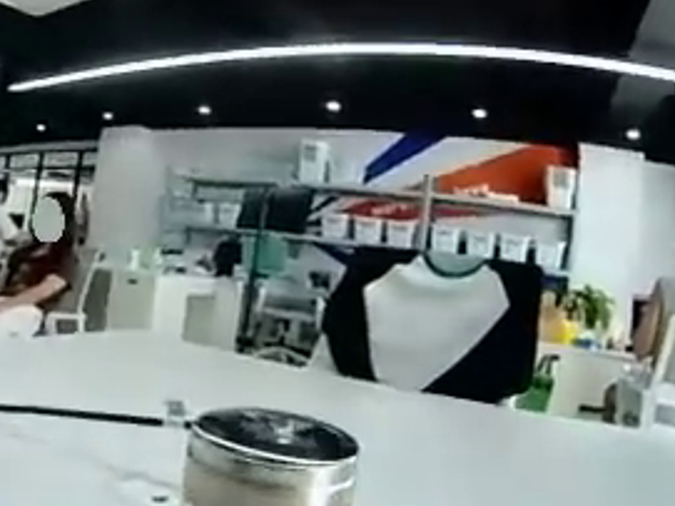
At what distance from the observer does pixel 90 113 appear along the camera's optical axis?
17.556ft

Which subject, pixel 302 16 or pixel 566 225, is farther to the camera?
pixel 566 225

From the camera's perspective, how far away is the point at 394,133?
5.324m

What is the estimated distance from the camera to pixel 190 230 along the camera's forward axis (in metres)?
5.341

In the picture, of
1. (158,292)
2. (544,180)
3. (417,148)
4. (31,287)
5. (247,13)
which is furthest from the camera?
(417,148)

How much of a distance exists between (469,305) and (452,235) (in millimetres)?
3951

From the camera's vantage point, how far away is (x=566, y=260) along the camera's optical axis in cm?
446.8

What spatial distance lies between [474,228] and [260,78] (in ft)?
8.230

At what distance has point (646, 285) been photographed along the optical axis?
164.78 inches

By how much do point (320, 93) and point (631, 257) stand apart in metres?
3.414

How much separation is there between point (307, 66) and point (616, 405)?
388.8 cm

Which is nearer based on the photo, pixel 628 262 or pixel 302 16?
pixel 302 16

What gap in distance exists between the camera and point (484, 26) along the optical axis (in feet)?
11.865

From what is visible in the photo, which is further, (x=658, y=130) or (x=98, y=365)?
(x=658, y=130)

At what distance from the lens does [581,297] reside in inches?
106.68

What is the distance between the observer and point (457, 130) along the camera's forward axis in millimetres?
5120

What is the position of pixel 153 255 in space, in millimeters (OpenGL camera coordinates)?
(-1418, -10, -3893)

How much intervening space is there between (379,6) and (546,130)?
86.97 inches

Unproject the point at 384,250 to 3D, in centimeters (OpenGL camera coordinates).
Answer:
(10.3, 0.6, -113.8)

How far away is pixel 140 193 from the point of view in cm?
521.5

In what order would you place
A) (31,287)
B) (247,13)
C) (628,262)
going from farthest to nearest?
(628,262)
(247,13)
(31,287)

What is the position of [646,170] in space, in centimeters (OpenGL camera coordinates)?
(300.0, 81.7, -438.3)

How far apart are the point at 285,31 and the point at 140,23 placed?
3.986 feet
